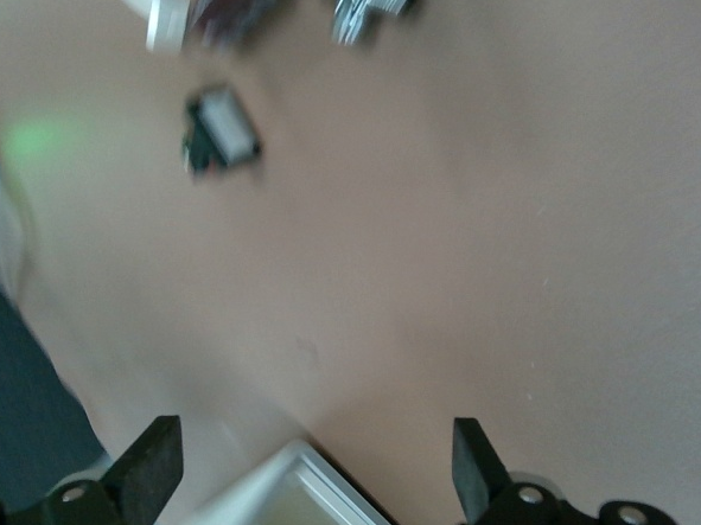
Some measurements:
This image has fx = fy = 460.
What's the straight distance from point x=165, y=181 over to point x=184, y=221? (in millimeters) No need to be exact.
approx. 35mm

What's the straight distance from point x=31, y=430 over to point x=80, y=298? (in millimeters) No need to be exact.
approx. 274mm

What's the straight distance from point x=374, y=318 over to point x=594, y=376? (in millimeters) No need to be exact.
approx. 144mm

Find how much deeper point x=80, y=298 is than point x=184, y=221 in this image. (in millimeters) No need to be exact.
approx. 144mm

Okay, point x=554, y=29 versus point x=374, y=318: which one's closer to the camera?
point x=554, y=29

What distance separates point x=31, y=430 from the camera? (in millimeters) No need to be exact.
approx. 648mm

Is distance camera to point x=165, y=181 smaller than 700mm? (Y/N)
Y

